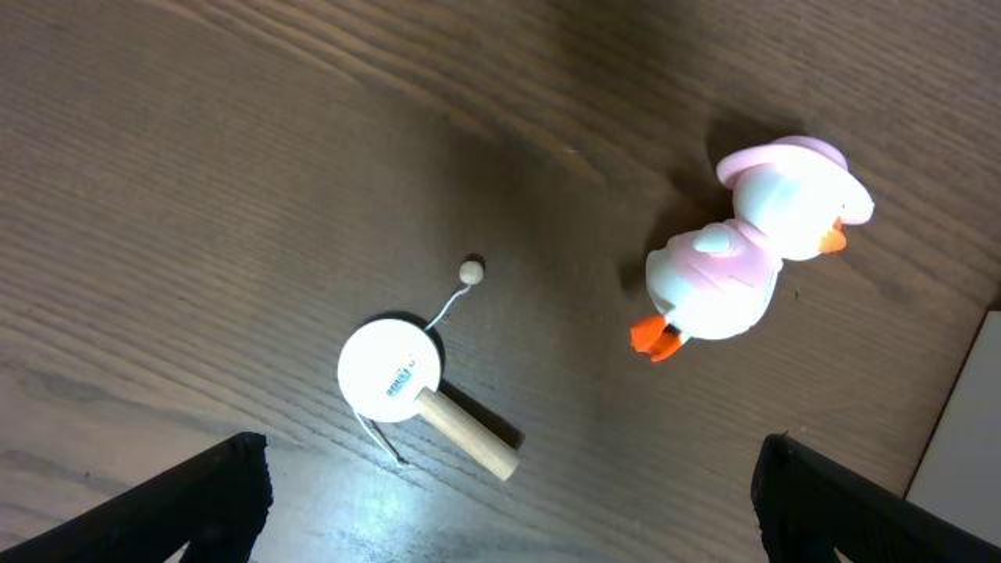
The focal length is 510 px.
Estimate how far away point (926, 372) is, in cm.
27.4
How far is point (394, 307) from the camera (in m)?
0.259
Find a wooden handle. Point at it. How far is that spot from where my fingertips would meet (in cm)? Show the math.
Where the fingertips would meet: at (499, 462), depth ≈ 9.5 cm
Wooden handle: at (449, 419), depth ≈ 24.6 cm
Ahead = object depth - fingertip depth = 24.6 - 9.5 = 15.1 cm
Right of the fingertips ≈ -2.5 cm
Down from the fingertips ≈ 3.3 cm
Total distance = √(ahead² + right² + down²) = √(15.1² + (-2.5)² + 3.3²) = 15.7 cm
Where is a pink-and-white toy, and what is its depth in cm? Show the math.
Pixel: (801, 194)
Edge pixels: (632, 334), (841, 153)
Apparent span = √((841 - 632)² + (334 - 153)²) = 276 px
Actual span ≈ 11.8 cm
Distance from the camera = focal length · actual span / apparent span = 510 · 11.8 / 276 = 21.8 cm
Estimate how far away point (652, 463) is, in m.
0.265
